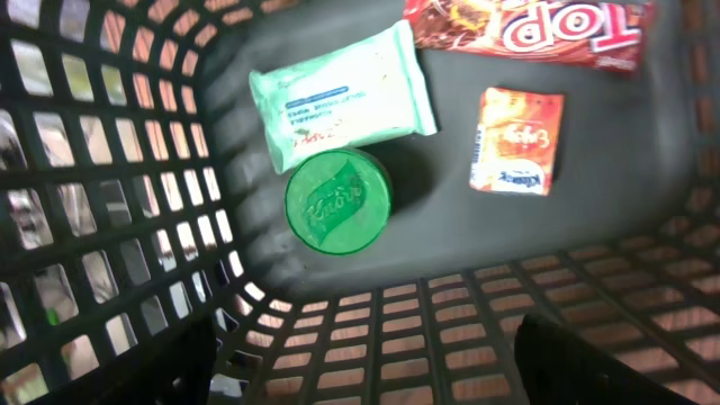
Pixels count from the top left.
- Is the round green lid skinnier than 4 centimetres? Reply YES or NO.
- NO
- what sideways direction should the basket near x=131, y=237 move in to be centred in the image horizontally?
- Right
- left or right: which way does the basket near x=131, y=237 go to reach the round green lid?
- Right
